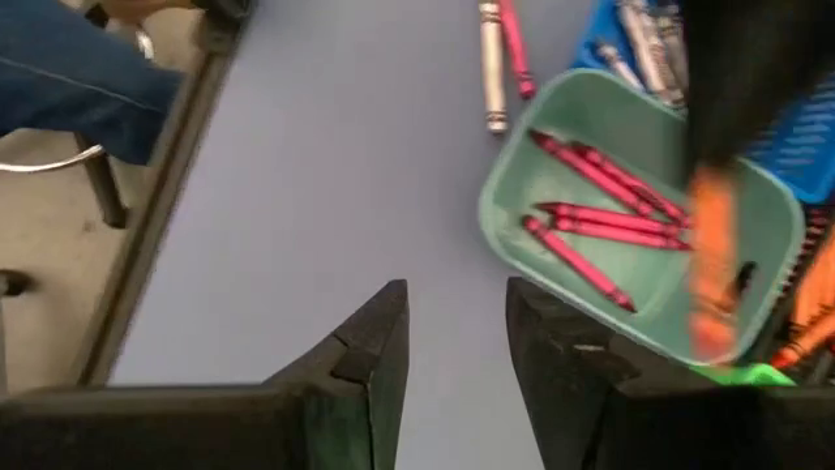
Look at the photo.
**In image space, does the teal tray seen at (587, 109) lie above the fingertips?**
Yes.

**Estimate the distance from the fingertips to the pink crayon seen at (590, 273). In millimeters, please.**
Roughly 174 mm.

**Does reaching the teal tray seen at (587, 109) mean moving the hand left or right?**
That's right.

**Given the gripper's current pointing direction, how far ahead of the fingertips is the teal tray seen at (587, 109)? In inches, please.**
Around 5.8 in to go.

